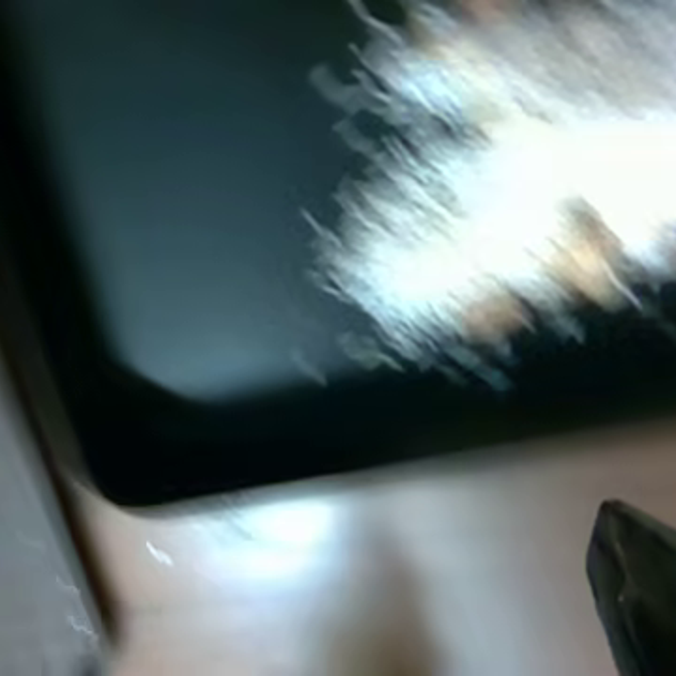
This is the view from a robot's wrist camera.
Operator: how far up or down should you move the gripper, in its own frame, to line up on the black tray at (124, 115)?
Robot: 2.1 inches up
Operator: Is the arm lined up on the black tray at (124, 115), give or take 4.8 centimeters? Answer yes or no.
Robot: no
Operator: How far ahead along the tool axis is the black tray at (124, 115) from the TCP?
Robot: 5.5 inches
